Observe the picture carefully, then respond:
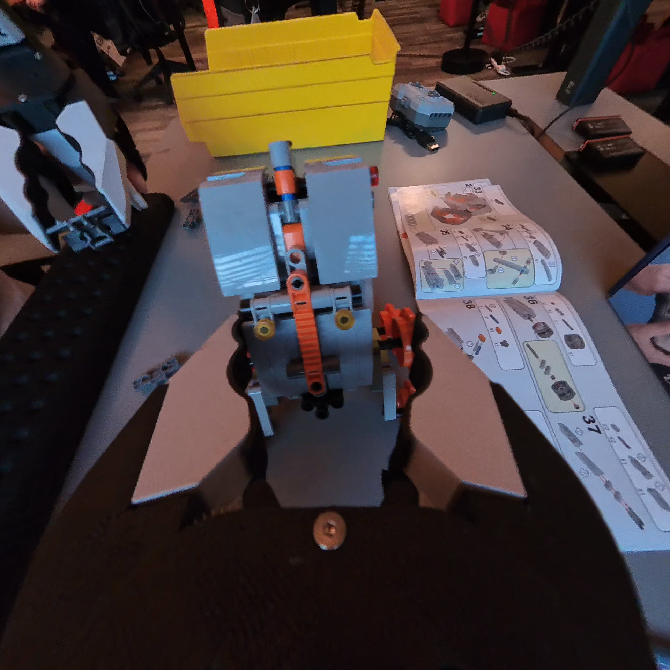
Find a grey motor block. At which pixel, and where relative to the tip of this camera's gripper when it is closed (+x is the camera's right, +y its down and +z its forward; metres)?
(420,103), offset (0.121, -0.310, 0.240)

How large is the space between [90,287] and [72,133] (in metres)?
0.129

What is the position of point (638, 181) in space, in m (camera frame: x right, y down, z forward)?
(0.356, -0.181, 0.330)

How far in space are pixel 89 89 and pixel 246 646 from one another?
0.330m

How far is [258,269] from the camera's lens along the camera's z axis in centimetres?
11.4

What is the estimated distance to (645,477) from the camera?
172 mm

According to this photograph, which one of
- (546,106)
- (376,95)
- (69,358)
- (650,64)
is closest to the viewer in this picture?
(69,358)

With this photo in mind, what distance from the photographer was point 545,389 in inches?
8.04

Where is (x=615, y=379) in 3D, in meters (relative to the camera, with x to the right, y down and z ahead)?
(0.206, 0.032, 0.207)

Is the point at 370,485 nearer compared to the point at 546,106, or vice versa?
the point at 370,485

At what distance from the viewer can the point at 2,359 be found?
229mm

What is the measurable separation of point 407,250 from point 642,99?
306.0cm

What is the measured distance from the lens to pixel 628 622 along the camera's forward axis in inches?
1.70

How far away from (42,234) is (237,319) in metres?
0.171

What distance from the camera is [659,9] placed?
7.707ft

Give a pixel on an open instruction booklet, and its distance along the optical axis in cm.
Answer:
(507, 326), 22.9 cm

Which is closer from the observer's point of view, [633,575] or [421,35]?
[633,575]

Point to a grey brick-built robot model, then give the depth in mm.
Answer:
(308,337), 123 mm

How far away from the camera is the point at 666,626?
140 millimetres

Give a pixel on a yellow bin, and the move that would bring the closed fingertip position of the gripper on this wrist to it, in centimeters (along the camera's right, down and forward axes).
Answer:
[290,90], offset (-5.5, -30.0, 20.7)

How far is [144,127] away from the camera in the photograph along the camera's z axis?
2.257 m
